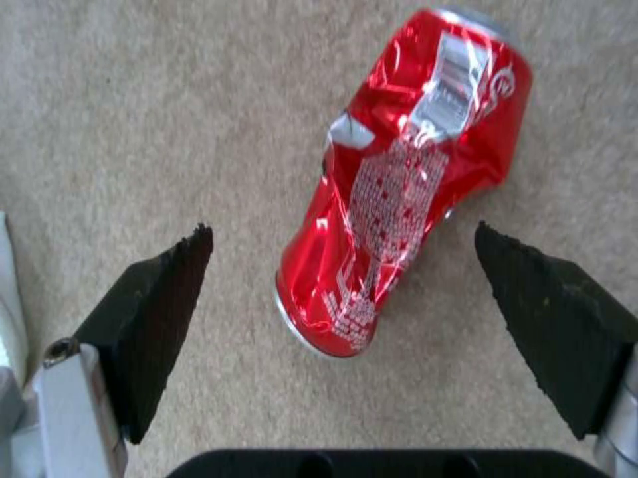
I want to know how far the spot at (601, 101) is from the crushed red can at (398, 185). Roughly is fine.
about 11 cm

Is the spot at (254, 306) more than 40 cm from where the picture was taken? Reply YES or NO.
NO

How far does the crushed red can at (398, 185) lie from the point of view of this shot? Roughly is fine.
about 13 cm

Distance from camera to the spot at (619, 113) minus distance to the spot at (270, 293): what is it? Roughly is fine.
about -6 cm

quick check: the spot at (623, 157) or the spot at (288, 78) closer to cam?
the spot at (623, 157)

